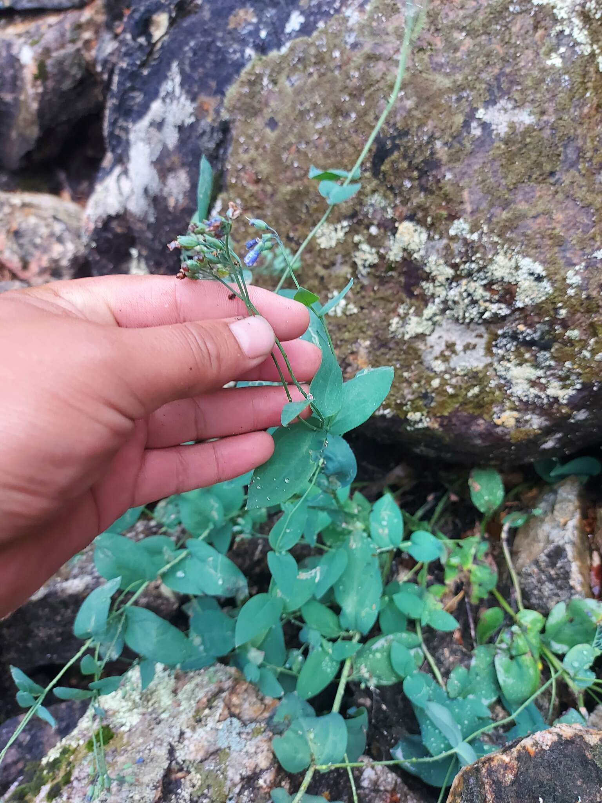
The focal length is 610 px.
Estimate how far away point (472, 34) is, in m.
0.285
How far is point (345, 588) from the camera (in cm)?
27.3
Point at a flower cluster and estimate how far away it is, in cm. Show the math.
Pixel: (207, 247)
Endpoints: (188, 278), (234, 204)
Size in pixels = √((234 − 188)² + (278 − 204)²) = 87 px
True size ≈ 2.9 cm
Distance from the camera = focal length × true size ÷ size in pixels = 610 × 2.9 ÷ 87 = 20.3 cm
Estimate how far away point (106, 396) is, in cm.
20.1
